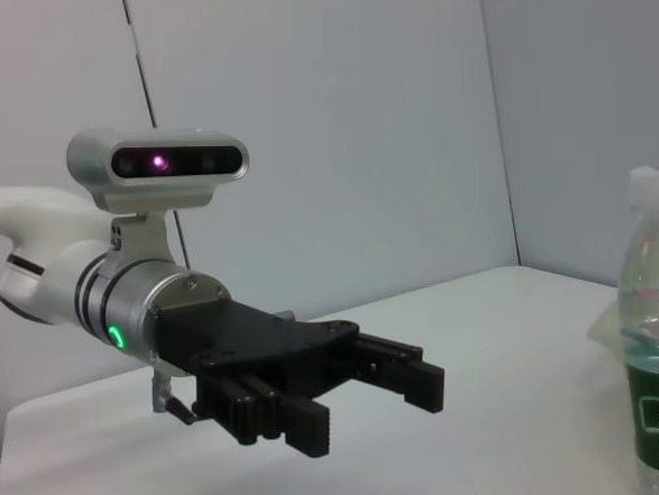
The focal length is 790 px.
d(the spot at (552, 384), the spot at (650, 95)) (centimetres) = 28.7
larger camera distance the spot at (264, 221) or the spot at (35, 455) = spot at (264, 221)
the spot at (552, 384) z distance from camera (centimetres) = 61.1
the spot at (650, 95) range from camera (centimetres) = 70.9
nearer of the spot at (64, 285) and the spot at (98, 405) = spot at (64, 285)
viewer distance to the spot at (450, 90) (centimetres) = 93.5
